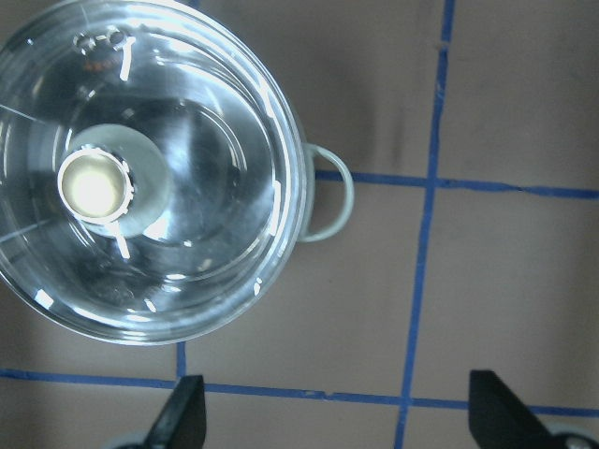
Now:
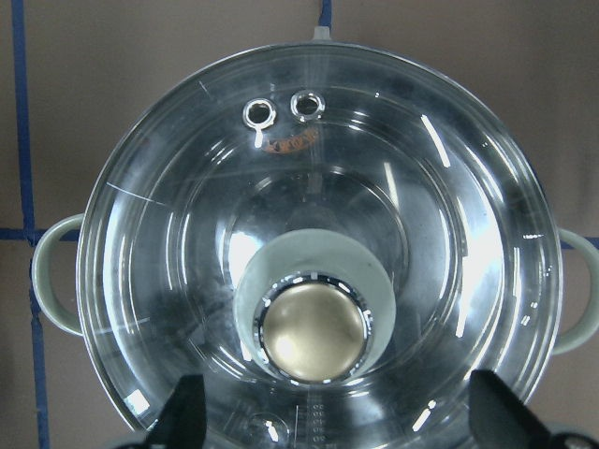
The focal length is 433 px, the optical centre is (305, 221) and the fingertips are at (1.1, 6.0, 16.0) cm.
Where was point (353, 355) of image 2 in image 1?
[116, 201]
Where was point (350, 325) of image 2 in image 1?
[115, 181]
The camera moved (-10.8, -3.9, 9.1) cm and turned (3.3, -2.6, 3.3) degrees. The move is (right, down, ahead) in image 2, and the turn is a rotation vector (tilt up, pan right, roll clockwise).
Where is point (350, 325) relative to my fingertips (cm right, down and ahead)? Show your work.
In image 1: (115, 181)
Lens distortion: small
Without the rotation = (115, 181) rotated by (-3.3, 2.6, -3.3) degrees = (137, 217)
Parallax in x = 137 - 350 = -213 px
Pixels from centre = 137 - 305 = -168 px
Depth = (focal length * move right - pixels from centre * move ahead) / parallax = (433 * (-10.8) - (-168) * 9.1) / (-213) = (-4676.4 - (-1528.8)) / (-213) = -3147.6 / (-213) = 14.8 cm
Right of the camera = (x - centre x) * depth / focal length = (350 - 305) * 14.8 / 433 = 1.5 cm
Down from the camera = (y - centre y) * depth / focal length = (325 - 221) * 14.8 / 433 = 3.6 cm
From the fingertips = (right, down, depth) - fingertips = (1.5, 3.6, 14.8) - (1.1, 6.0, 16.0) = (0.4, -2.4, -1.2) cm
Is that point where the fingertips would close? no
